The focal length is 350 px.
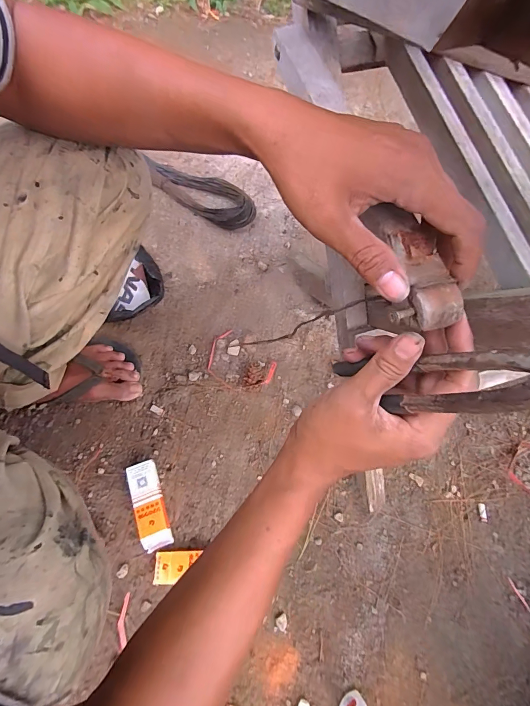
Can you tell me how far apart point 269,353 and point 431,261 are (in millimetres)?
452

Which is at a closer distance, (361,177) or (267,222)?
(361,177)

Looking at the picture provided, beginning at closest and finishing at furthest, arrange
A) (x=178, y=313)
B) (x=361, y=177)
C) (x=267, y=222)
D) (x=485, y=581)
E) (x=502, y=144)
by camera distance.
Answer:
(x=361, y=177) → (x=502, y=144) → (x=485, y=581) → (x=178, y=313) → (x=267, y=222)

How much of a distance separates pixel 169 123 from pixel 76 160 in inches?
5.12

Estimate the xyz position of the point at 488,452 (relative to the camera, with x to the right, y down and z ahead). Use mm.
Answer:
(381, 168, 605)

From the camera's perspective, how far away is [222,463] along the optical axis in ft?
1.94

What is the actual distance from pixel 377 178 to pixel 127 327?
0.58 m

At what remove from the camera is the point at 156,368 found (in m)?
0.65

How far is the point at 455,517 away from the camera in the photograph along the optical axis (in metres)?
0.56

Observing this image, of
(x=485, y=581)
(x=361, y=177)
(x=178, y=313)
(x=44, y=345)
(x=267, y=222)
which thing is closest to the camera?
(x=361, y=177)

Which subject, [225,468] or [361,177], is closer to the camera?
[361,177]

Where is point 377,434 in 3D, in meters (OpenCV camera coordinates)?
(0.072, 0.052, 0.229)

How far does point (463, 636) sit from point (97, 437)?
2.028 ft

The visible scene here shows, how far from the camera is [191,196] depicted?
80.6 cm

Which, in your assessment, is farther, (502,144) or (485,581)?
(485,581)

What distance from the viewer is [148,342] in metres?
0.66

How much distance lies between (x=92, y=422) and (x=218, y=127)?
0.54 metres

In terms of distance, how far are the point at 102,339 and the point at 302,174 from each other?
549 mm

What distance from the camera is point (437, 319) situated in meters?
0.21

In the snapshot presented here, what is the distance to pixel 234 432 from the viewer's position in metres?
0.61

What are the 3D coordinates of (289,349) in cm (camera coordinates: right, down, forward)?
(4.6, -0.8, 66.5)

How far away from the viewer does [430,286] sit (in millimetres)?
215

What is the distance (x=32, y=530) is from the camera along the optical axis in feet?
0.74
